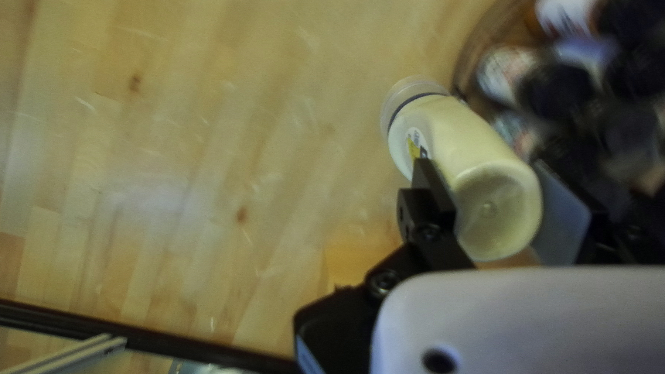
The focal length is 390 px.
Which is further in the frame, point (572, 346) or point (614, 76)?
point (614, 76)

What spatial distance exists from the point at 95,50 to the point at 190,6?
0.312 feet

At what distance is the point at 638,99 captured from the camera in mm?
283

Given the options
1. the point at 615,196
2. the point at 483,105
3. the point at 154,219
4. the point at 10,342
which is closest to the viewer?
the point at 615,196

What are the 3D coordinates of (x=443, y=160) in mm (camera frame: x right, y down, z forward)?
(45, -11, 156)

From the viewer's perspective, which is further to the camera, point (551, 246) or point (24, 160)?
point (24, 160)

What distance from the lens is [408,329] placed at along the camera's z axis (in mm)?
80

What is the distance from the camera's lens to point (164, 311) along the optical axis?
48.0 cm

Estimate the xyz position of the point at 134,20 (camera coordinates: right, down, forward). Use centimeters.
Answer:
(-17.5, -14.7, 33.8)

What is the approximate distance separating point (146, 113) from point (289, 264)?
23.1 cm

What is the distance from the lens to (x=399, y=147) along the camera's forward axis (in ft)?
0.70

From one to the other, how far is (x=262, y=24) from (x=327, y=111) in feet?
0.33

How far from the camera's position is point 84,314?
1.534 feet

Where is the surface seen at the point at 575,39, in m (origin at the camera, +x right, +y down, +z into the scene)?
(0.183, -0.111, 0.291)

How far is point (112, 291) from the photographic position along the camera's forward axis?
0.46 metres

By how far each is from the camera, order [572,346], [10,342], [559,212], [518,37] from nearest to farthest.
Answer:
[572,346], [559,212], [518,37], [10,342]

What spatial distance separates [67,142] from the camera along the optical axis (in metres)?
0.38

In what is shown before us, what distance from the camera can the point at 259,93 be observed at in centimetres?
37.8

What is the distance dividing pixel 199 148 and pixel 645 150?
39.1 cm

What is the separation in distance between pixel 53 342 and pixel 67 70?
0.34m

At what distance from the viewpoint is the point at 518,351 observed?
0.07 metres

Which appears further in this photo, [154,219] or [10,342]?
[10,342]

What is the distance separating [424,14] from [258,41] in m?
0.16
